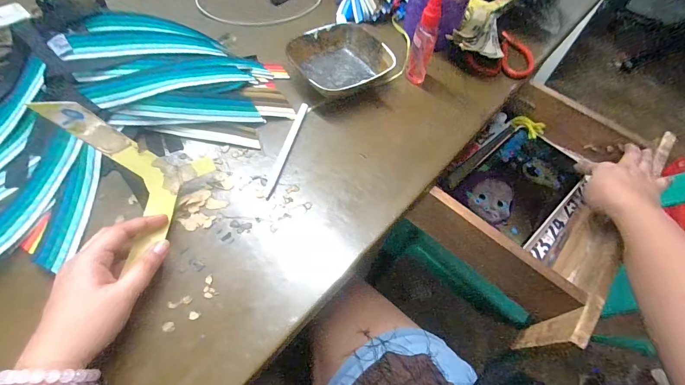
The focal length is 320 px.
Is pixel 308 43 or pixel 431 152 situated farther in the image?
pixel 308 43

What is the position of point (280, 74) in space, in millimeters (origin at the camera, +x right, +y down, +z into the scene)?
(-89, -171, 458)

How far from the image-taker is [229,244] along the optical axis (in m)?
0.32

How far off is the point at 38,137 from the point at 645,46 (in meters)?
2.33

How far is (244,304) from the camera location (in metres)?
0.30

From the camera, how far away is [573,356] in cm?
37.7

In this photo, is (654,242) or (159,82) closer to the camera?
(654,242)

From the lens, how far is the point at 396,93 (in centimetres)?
45.3

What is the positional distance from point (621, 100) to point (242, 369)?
2.22m

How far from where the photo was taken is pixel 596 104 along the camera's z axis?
1852 millimetres

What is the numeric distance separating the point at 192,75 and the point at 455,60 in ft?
1.26

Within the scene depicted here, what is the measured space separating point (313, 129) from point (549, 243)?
0.38 metres

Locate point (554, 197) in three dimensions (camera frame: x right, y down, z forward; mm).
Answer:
(321, 8, 478)

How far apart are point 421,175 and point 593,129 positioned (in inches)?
12.98

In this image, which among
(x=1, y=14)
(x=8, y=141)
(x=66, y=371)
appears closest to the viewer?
(x=66, y=371)

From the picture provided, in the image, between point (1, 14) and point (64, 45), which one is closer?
point (64, 45)

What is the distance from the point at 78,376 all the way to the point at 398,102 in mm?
428

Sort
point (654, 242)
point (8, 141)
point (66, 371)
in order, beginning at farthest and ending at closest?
point (8, 141) > point (654, 242) > point (66, 371)

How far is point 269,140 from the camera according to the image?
0.40 metres

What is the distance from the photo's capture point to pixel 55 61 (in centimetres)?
35.8

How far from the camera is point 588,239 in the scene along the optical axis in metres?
0.43

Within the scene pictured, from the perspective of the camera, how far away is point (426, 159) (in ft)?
1.27

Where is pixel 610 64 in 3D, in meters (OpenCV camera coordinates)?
(1.503, -0.722, 1.775)
